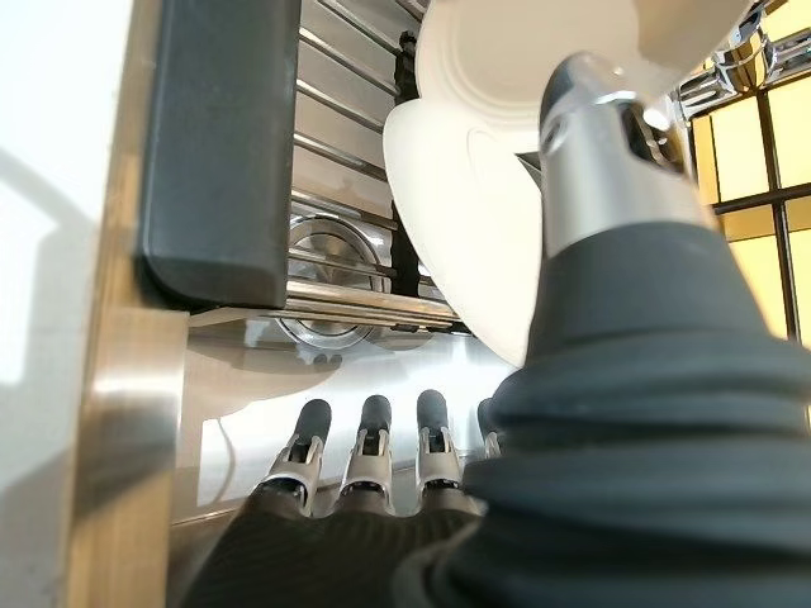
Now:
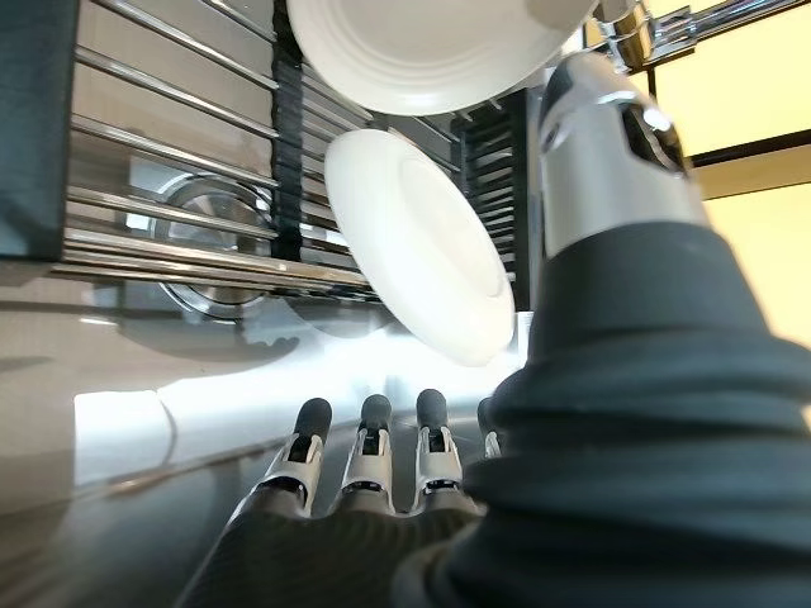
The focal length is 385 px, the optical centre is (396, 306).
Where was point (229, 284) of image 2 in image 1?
[350, 322]
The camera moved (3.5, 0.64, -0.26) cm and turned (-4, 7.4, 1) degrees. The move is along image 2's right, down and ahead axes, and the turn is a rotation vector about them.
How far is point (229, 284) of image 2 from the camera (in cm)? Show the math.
Match in image 1: (350, 322)
Lens distortion: small
With the camera's turn undone = (350, 322) rotated by (4, -7.4, -1) degrees = (299, 296)
Disparity in x = 299 - 229 = 70 px
Pixels from centre = 299 - 396 = -97 px
Depth = (focal length × move right - pixels from centre × move ahead) / disparity = (385 × 3.5 - (-97) × (-0.26)) / 70 = (1347.5 - 25.22) / 70 = 1322.28 / 70 = 18.9 cm
